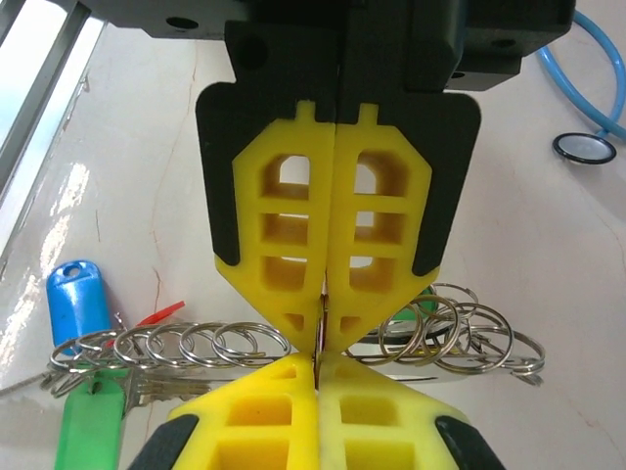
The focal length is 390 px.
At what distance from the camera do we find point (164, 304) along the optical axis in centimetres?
18.6

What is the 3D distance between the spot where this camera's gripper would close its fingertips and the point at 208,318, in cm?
11.1

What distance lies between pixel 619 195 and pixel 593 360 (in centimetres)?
16.1

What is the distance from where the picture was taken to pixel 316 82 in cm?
6.8

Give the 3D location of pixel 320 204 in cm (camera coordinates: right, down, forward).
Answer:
(0.2, -0.6, 7.7)

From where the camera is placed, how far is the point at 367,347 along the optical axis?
0.21 metres

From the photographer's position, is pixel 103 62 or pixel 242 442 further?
pixel 103 62

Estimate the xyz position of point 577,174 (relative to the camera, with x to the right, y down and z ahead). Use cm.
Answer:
(22.9, -5.2, 32.7)

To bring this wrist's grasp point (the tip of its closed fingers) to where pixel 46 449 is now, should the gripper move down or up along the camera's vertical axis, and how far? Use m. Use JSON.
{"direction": "down", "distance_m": 0.053}

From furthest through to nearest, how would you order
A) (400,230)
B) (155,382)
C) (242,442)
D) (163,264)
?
(163,264) → (155,382) → (400,230) → (242,442)

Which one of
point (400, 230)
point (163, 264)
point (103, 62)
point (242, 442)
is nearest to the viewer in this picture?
point (242, 442)

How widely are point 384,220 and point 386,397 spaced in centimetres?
3.6

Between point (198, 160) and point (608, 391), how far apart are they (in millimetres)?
313

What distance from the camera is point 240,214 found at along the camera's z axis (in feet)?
0.27

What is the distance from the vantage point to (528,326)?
25.8 centimetres

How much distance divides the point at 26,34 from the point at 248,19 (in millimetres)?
205

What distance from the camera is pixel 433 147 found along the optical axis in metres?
0.07

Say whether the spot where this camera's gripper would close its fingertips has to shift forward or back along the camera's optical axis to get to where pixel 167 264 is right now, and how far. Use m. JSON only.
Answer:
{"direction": "forward", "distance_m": 0.098}

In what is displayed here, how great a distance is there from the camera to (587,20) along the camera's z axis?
404mm

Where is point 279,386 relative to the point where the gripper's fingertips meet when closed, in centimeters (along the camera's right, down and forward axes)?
(-0.7, -0.5, -2.1)

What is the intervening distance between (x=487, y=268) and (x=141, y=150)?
230 millimetres

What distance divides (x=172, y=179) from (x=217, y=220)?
0.454ft

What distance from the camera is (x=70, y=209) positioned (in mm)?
185

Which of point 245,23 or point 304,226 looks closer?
point 245,23

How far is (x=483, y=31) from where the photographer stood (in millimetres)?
76

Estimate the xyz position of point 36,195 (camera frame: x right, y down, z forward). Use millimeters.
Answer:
(-131, -19, 182)

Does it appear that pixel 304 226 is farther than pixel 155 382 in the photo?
No
